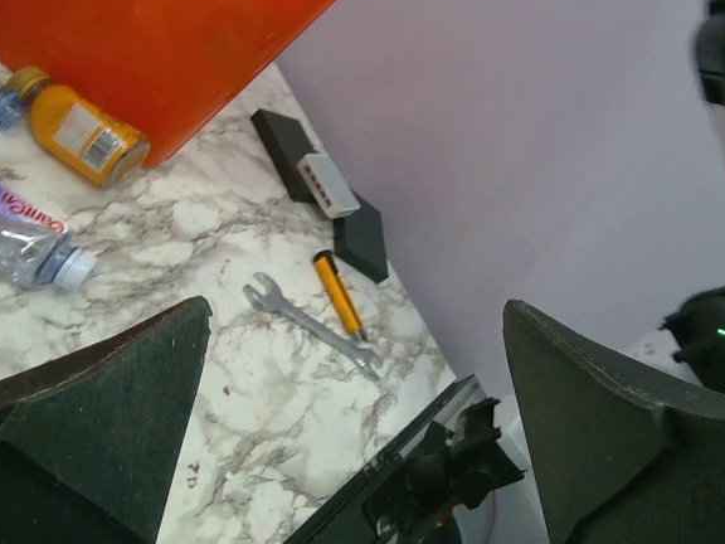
Prompt: An arrow drawn on the photo from the steel wrench seen at (271, 301) to the bottle seen at (103, 147) points which way horizontally, right or left?
Response: Left.

Prompt: Suppose someone nudged the steel wrench seen at (271, 301) farther from the gripper. In the camera's view, would it shift left or right?
Response: Left.

